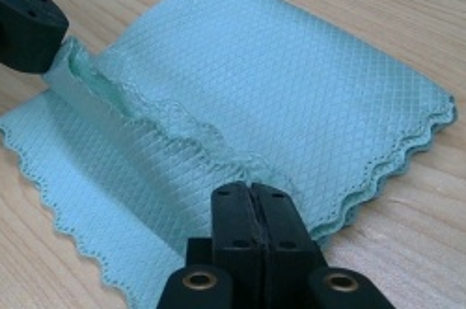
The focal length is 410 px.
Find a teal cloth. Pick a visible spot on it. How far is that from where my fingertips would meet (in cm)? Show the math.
Where the fingertips would meet: at (245, 228), depth ~ 11.2 cm
Teal cloth: at (235, 92), depth ~ 14.1 cm
Forward = object depth - fingertip depth = 14.1 - 11.2 = 2.9 cm
Right of the fingertips ~ -0.1 cm
Down from the fingertips ~ -4.6 cm
Distance = sqrt(forward**2 + right**2 + down**2) = sqrt(2.9**2 + (-0.1)**2 + (-4.6)**2) = 5.4 cm
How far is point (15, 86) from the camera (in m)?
0.180
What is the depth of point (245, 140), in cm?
12.6
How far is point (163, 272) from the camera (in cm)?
10.8
